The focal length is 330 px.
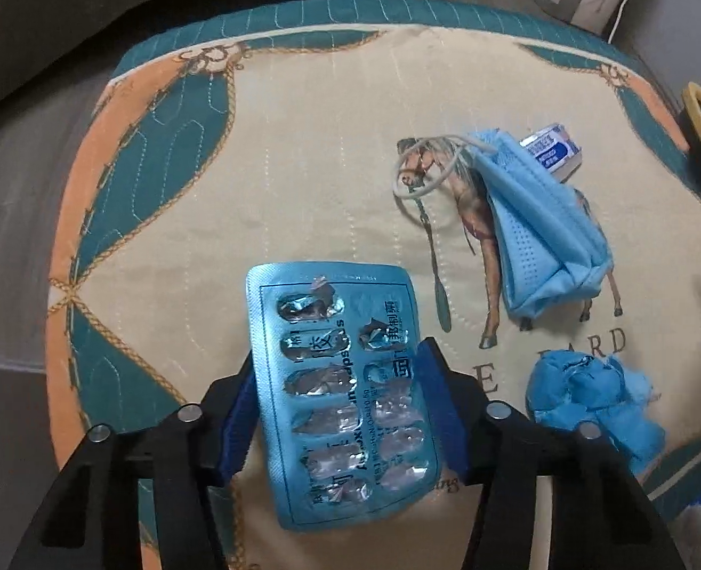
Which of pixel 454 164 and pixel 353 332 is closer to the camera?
pixel 353 332

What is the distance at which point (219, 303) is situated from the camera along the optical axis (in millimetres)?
133

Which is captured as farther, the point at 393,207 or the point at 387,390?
the point at 393,207

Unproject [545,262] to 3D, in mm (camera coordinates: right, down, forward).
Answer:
(79, -8, 116)

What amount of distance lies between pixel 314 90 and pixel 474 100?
0.314 ft

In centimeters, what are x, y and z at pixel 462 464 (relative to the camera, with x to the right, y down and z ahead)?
(2.7, 4.4, 6.8)

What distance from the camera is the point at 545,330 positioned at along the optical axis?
0.133 metres

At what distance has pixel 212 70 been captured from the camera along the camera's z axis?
16.2 cm

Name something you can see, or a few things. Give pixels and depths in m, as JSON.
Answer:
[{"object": "folded blue face mask", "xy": [538, 241], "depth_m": 0.121}, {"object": "crumpled blue glove", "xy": [591, 395], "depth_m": 0.099}, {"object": "small blue-and-white box", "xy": [552, 153], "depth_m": 0.147}, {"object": "patterned mat", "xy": [293, 155], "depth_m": 0.153}, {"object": "blue blister pack", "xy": [341, 390], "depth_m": 0.104}]

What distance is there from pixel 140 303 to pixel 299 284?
0.275ft

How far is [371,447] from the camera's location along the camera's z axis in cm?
10.0

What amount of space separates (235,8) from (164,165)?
70.3cm

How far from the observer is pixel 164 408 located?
0.393 ft

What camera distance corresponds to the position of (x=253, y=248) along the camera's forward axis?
0.140 meters

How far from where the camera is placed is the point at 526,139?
0.148m

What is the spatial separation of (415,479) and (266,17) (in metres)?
0.281

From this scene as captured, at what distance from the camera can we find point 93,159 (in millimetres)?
147

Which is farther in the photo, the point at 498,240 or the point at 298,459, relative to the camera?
the point at 498,240
